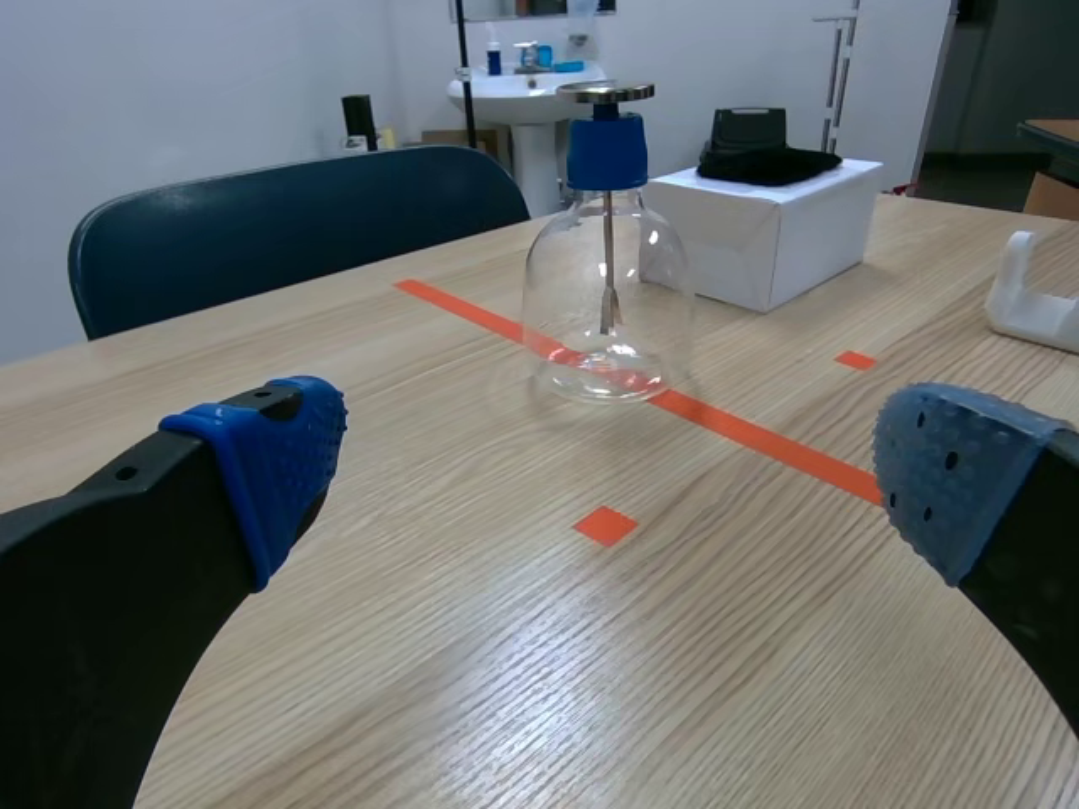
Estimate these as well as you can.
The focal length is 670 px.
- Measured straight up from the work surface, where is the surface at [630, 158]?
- 4.8 inches.
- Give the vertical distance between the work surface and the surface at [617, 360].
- 1.2 inches.
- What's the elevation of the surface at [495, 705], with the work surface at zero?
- 0.0 inches.
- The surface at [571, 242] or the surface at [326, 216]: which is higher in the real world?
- The surface at [571, 242].
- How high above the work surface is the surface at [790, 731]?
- 0.0 inches.
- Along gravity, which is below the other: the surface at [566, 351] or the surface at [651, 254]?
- The surface at [566, 351].
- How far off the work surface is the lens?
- 7.1 inches.
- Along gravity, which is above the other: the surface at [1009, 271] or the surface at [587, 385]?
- The surface at [1009, 271].
